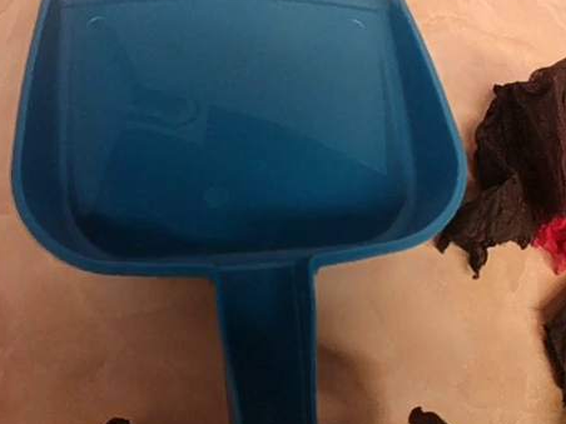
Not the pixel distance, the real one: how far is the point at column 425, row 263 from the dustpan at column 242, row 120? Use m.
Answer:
Roughly 0.067 m.
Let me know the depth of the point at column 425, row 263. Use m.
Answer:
The depth is 0.124 m.
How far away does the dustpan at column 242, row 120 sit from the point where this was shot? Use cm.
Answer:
The dustpan at column 242, row 120 sits about 12.7 cm away.
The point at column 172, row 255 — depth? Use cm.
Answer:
11.1 cm from the camera.
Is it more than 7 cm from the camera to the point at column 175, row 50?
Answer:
yes
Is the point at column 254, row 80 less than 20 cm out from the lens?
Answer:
yes
